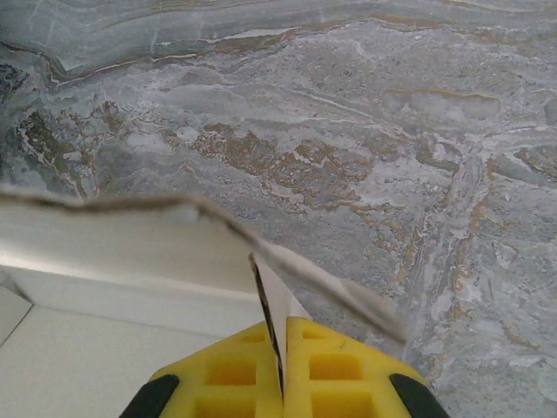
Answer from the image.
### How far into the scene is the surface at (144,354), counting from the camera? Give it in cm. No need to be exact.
21

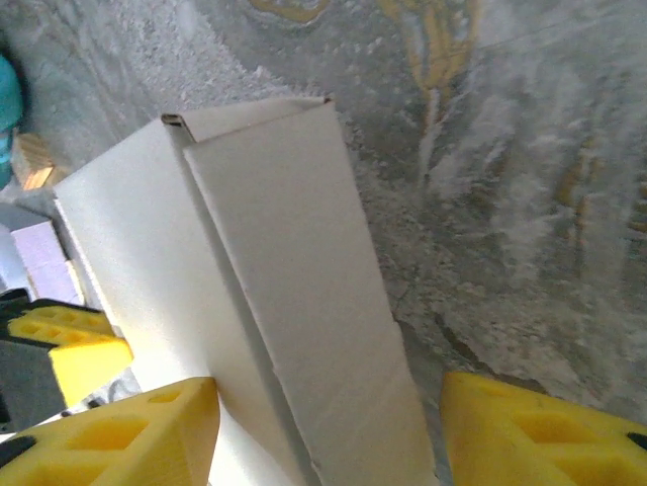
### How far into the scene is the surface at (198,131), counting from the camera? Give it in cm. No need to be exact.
7

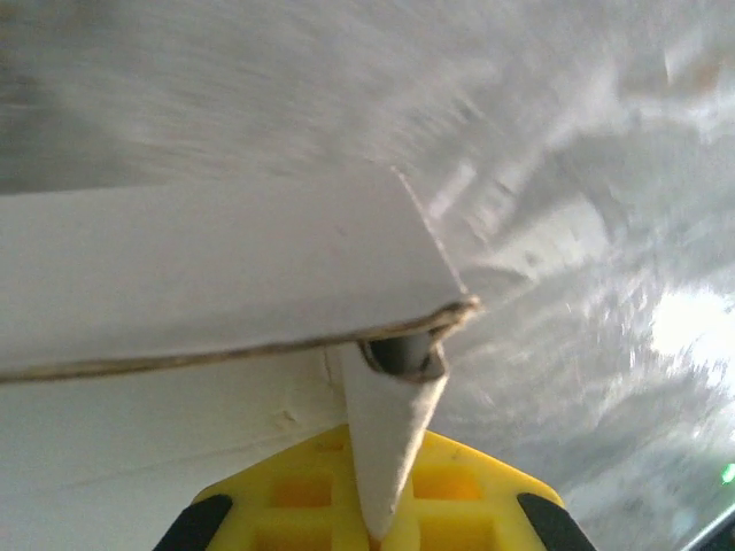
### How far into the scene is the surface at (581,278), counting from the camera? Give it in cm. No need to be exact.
12

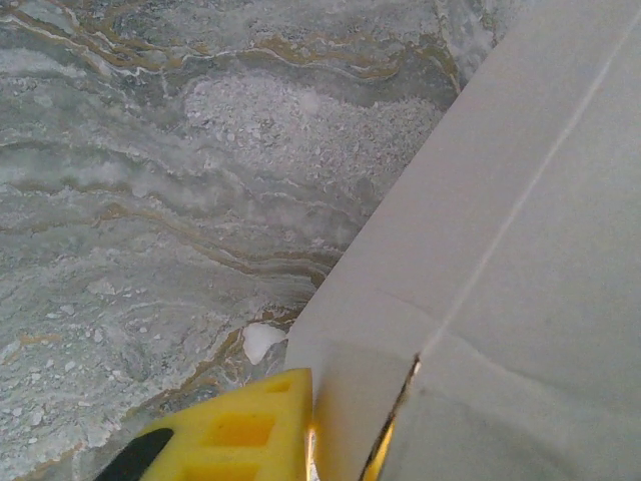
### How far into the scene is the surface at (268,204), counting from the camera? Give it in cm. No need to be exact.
20

